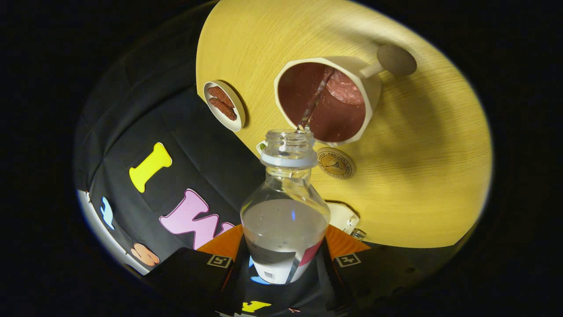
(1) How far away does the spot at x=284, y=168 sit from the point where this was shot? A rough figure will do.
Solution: 3 inches.
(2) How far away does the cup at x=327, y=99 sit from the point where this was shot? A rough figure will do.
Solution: 7 inches.
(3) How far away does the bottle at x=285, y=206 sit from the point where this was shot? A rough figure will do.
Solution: 3 inches.
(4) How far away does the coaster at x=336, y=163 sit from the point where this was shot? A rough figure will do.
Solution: 12 inches.
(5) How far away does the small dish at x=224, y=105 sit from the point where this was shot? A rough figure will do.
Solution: 15 inches.
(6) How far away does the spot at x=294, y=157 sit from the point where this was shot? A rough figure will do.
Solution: 3 inches.
